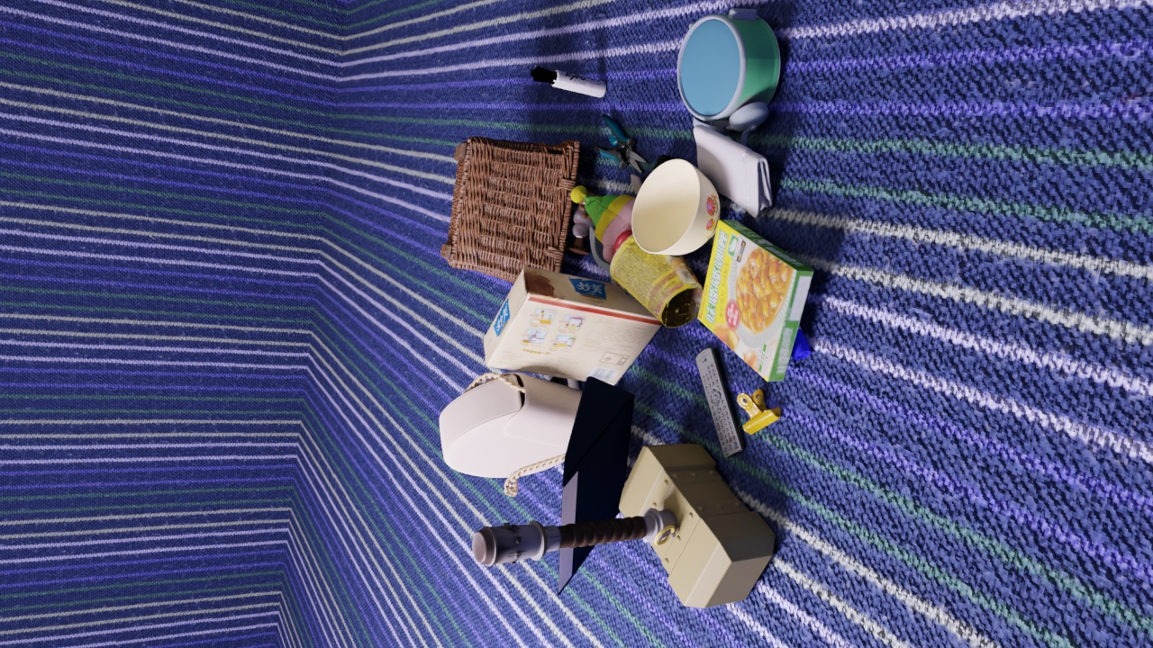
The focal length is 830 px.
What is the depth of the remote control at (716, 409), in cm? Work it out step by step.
Opposite edges: (703, 349), (734, 454)
Actual size across the view ≈ 13.4 cm
Size in pixels = √((734 - 703)² + (454 - 349)²) = 109 px
Distance from the camera = focal length · actual size / size in pixels = 830 · 13.4 / 109 = 102.0 cm
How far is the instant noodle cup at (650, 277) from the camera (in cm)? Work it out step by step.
Opposite edges: (619, 245), (697, 314)
Actual size across the view ≈ 13.4 cm
Size in pixels = √((697 - 619)² + (314 - 245)²) = 104 px
Distance from the camera = focal length · actual size / size in pixels = 830 · 13.4 / 104 = 106.9 cm
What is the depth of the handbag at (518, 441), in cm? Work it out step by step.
Opposite edges: (438, 426), (573, 426)
Actual size across the view ≈ 19.9 cm
Size in pixels = 573 - 438 = 135 px
Distance from the camera = focal length · actual size / size in pixels = 830 · 19.9 / 135 = 122.3 cm
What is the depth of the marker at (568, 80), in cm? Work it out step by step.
Opposite edges: (530, 71), (606, 91)
Actual size across the view ≈ 12.1 cm
Size in pixels = √((606 - 530)² + (91 - 71)²) = 79 px
Distance from the camera = focal length · actual size / size in pixels = 830 · 12.1 / 79 = 127.1 cm
